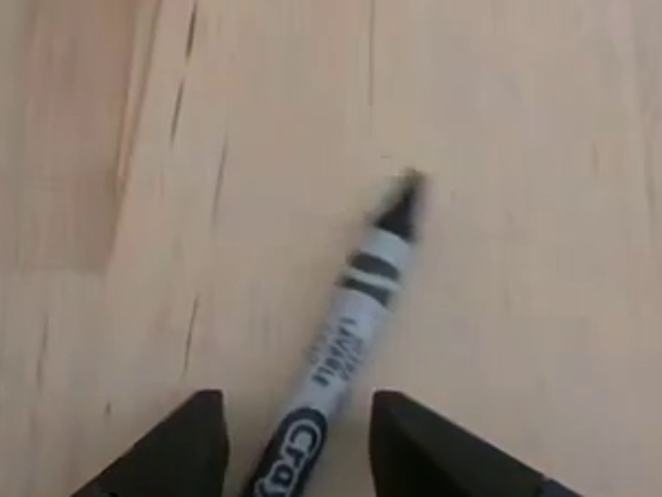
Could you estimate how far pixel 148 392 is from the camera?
0.098 meters

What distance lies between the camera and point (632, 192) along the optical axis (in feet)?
0.402

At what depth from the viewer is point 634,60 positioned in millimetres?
129

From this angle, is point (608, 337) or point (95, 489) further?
point (608, 337)

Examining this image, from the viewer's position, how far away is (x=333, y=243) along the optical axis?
11.0 cm

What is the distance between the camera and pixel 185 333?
0.101 metres

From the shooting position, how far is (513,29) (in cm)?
12.6

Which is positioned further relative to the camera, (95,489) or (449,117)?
(449,117)

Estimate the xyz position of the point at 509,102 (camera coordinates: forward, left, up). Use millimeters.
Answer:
(122, -28, 23)

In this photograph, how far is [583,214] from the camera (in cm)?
12.0

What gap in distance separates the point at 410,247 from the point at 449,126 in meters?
0.022

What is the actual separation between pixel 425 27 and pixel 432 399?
61 millimetres

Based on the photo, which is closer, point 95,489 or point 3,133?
point 95,489

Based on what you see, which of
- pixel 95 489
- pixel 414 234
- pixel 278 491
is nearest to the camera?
pixel 95 489

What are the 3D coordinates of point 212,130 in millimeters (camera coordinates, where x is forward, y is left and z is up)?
(111, 19, 18)

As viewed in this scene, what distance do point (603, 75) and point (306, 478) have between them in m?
0.083

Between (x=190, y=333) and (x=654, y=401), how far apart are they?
71 mm

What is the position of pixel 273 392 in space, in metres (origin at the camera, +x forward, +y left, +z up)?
(0.102, 0.008, -0.021)

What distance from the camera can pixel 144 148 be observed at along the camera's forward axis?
10.8 cm

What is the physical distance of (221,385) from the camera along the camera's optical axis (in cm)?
10.1

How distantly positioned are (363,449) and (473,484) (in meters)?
0.028

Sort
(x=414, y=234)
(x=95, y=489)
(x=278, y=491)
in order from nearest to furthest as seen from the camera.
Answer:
(x=95, y=489), (x=278, y=491), (x=414, y=234)

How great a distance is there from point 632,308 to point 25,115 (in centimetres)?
9.8
